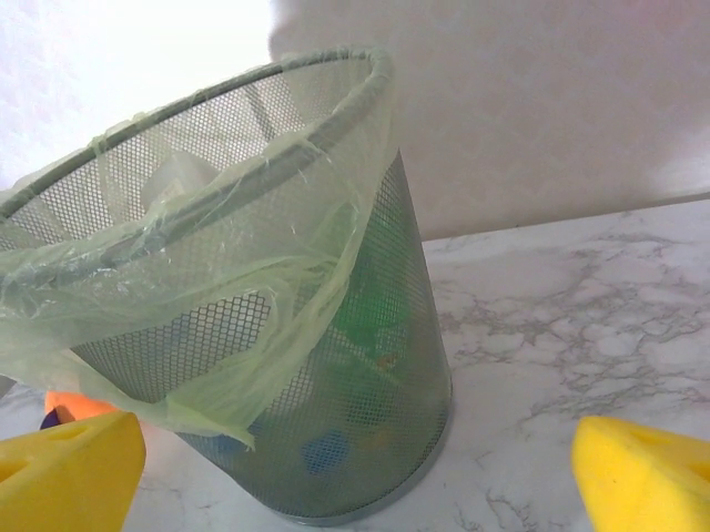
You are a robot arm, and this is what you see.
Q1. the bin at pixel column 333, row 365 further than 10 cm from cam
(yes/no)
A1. Yes.

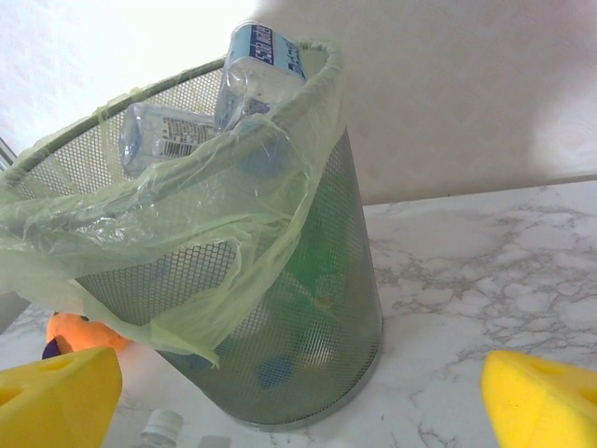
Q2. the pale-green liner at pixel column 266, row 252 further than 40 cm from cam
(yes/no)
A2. No.

